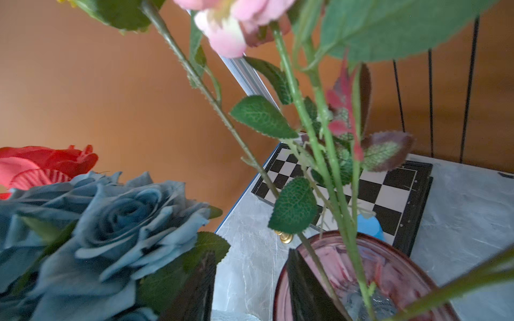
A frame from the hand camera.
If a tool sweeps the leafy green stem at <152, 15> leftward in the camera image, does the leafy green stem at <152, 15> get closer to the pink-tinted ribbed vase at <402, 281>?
no
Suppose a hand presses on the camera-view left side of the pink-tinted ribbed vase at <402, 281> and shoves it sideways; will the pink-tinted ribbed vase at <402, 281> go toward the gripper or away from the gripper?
away from the gripper
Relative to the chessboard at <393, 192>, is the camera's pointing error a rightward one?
no
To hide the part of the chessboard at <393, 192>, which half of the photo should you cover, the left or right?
right
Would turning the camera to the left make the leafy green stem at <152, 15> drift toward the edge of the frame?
no
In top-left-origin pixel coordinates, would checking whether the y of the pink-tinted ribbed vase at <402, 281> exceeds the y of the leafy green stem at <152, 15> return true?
yes
